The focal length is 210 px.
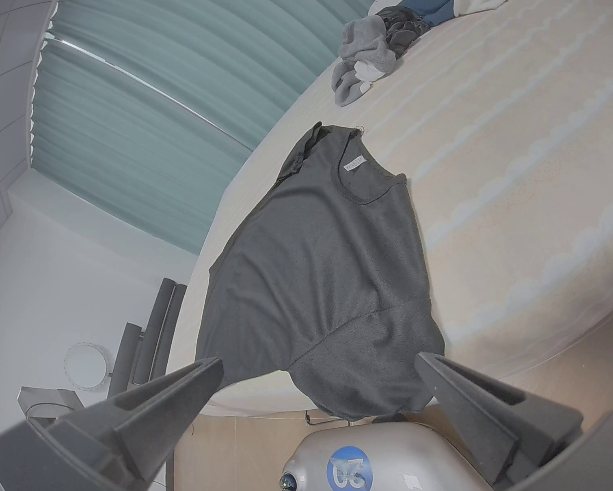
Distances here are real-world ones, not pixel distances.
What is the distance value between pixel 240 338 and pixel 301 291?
0.160 m

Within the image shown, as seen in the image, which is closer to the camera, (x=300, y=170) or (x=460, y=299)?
(x=460, y=299)

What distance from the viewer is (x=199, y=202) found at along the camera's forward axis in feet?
6.813

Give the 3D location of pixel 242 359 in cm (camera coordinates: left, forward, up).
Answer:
(10.0, 29.4, -17.5)

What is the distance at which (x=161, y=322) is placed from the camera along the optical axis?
1.902 metres

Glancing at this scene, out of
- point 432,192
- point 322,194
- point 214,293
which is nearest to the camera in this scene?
point 432,192

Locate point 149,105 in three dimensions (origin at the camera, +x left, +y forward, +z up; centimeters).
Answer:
(128.8, 130.1, 115.3)

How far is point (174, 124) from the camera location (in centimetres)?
146.5

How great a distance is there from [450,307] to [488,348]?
43 millimetres

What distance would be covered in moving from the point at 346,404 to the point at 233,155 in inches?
76.81

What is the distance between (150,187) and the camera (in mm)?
1863

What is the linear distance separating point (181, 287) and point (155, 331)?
1.964ft

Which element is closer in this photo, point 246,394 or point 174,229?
point 246,394

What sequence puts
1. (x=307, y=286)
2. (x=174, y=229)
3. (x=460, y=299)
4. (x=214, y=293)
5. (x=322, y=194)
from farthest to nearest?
(x=174, y=229) → (x=214, y=293) → (x=322, y=194) → (x=307, y=286) → (x=460, y=299)

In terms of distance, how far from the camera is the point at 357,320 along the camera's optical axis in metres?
0.177

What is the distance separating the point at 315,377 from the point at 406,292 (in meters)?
0.123

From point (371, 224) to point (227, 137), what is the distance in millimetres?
1805

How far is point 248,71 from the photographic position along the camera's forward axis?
1248mm

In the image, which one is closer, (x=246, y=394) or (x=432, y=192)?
(x=432, y=192)

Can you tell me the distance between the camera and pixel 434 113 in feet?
0.707

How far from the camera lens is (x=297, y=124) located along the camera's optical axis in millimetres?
733

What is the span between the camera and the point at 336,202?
28.6 cm

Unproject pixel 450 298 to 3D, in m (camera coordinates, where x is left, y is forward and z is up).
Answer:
(-0.104, 0.130, -0.037)
